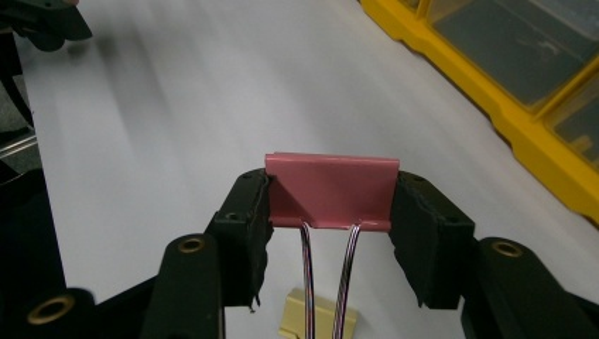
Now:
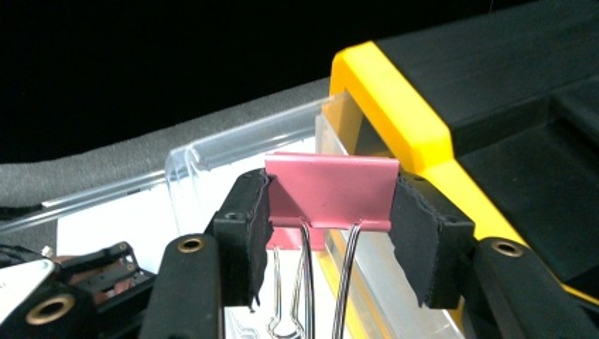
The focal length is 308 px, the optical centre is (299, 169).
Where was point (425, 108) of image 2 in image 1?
out of view
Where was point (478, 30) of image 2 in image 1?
out of view
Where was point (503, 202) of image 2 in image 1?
out of view
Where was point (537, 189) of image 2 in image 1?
out of view
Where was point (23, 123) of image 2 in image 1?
out of view
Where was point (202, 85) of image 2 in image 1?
out of view
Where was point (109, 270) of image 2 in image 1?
out of view
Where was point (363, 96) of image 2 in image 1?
out of view
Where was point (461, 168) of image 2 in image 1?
out of view
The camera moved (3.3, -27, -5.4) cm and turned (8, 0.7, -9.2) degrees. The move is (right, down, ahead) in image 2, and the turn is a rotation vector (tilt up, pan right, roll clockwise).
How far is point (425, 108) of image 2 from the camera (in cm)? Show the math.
In image 1: out of view, so can't triangulate
Depth ≈ 12.0 cm
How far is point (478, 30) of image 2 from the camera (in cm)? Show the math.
In image 1: out of view, so can't triangulate
Depth ≈ 14.8 cm
